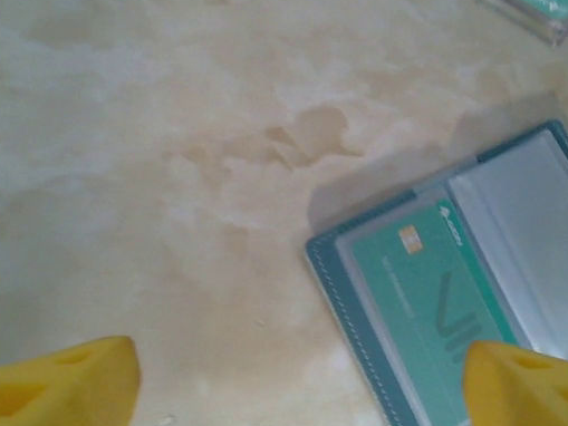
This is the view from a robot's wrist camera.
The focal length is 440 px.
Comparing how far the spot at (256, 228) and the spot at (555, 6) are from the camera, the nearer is the spot at (256, 228).
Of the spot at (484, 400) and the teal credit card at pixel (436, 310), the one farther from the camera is the teal credit card at pixel (436, 310).
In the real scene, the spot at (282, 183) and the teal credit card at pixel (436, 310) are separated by 3.3 inches, point to point.
